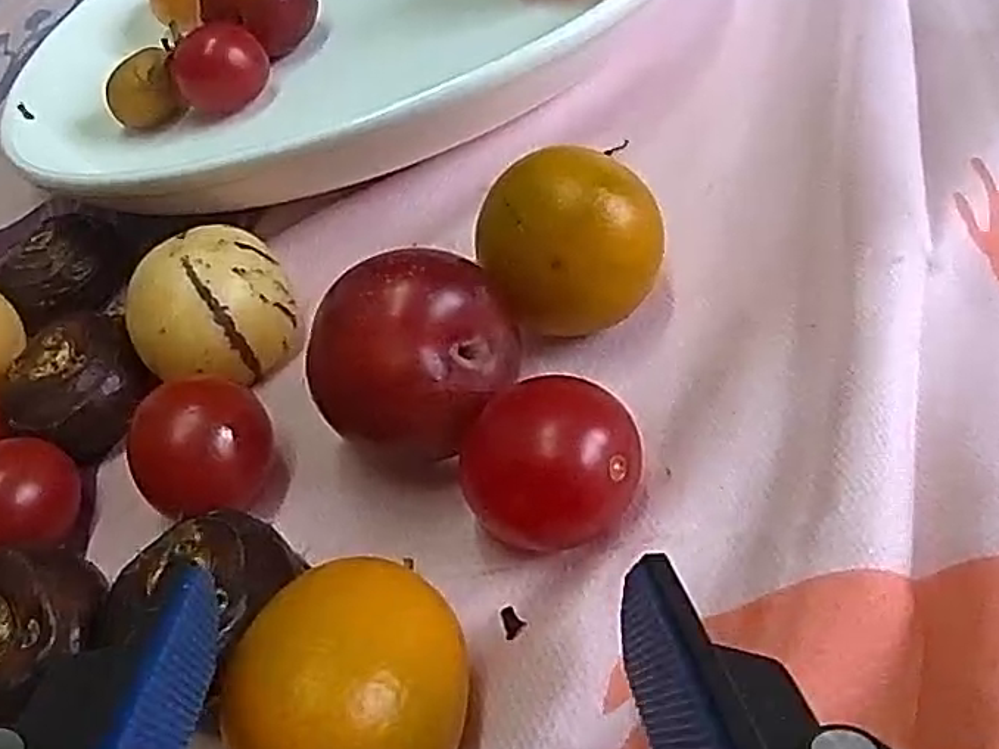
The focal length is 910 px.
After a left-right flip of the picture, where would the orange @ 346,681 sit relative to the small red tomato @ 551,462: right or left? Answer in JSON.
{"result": "right"}
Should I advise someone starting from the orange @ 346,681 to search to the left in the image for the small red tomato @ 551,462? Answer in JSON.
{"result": "no"}
